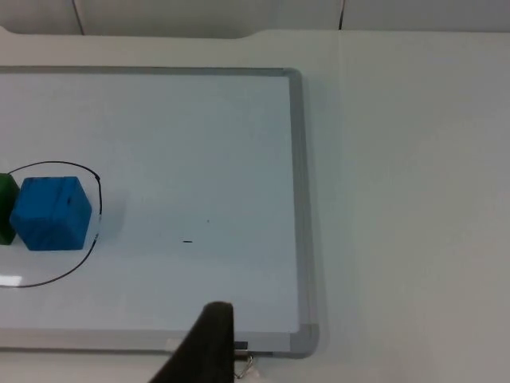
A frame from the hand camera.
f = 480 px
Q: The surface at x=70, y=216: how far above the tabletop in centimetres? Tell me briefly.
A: Its height is 4.8 centimeters.
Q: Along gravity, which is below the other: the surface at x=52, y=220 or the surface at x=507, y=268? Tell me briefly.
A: It's the surface at x=507, y=268.
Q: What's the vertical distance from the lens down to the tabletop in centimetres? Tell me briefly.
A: It's 38.0 centimeters up.
